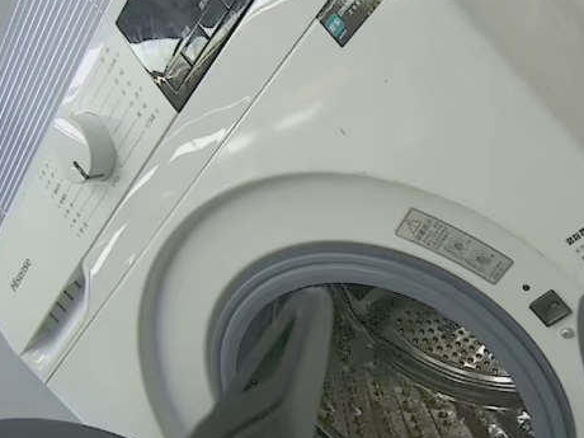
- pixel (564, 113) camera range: 33.4 cm
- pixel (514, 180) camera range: 34.8 cm
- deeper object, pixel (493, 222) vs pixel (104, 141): Pixel (104, 141)
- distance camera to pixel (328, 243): 45.9 cm
